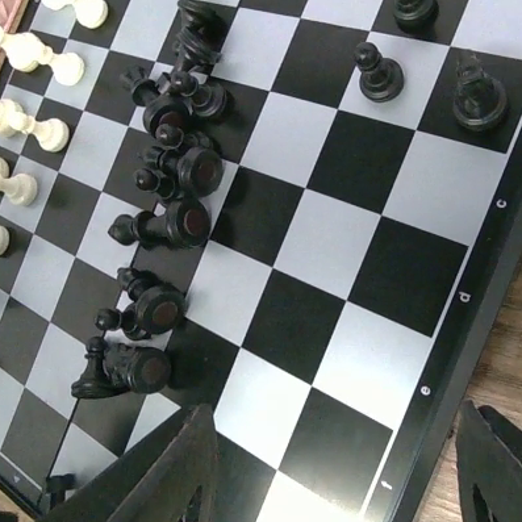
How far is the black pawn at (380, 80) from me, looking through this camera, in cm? 17.5
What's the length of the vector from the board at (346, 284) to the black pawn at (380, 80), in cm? 7.1
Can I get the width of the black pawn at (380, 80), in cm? 1.4
